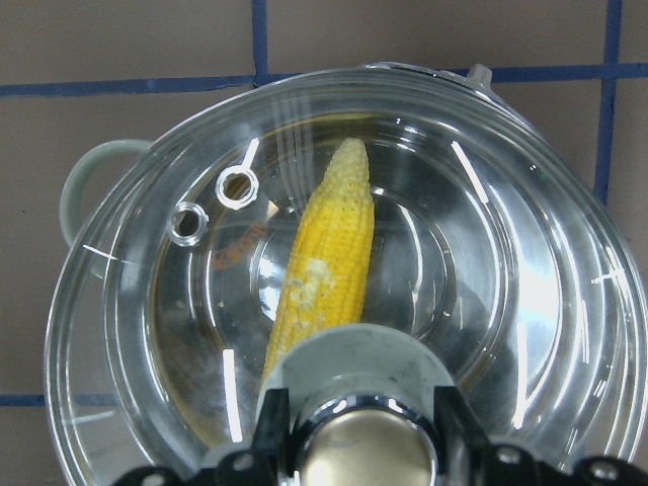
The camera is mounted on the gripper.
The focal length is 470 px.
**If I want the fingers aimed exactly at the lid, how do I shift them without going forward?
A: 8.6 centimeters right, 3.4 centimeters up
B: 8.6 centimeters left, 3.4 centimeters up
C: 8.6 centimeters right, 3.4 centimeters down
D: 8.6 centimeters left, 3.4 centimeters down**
A

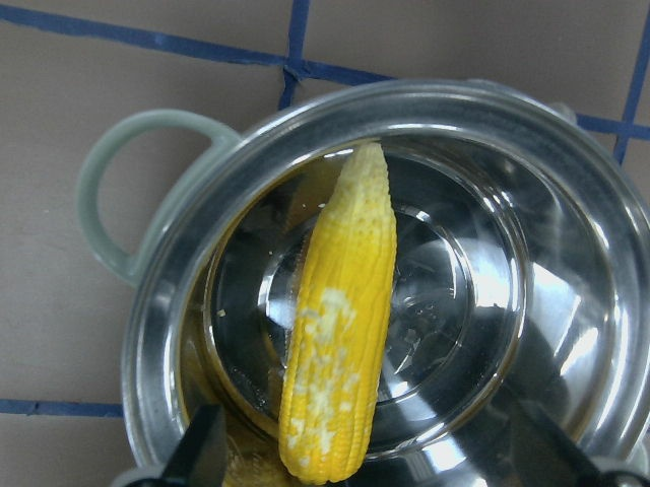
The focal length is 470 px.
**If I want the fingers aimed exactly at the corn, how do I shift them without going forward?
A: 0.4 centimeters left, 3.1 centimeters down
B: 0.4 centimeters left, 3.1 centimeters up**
B

